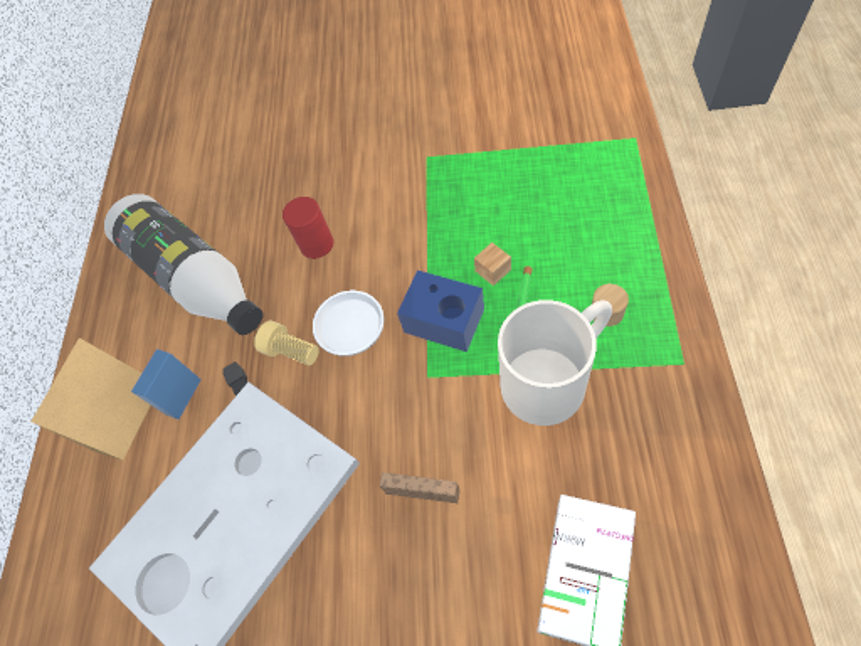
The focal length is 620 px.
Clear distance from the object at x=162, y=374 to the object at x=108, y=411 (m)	0.020
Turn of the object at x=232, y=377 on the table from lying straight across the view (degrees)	58
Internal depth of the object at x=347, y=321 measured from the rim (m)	0.008
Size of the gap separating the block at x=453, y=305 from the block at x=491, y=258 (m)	0.026
